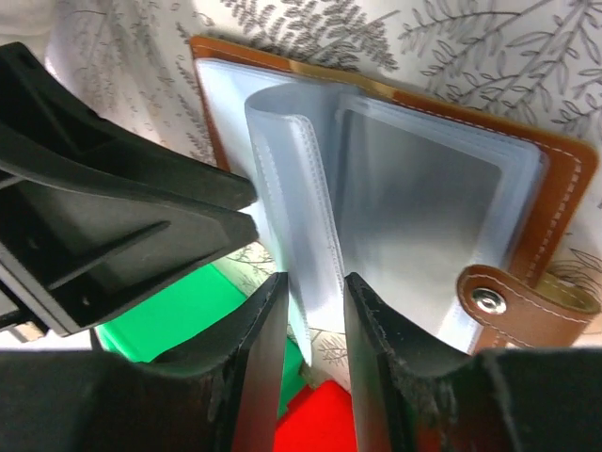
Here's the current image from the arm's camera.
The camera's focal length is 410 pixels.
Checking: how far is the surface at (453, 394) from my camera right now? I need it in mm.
39
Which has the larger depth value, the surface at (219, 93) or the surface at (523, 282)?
surface at (219, 93)
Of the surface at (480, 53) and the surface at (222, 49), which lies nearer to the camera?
surface at (480, 53)
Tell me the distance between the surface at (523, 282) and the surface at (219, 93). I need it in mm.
139
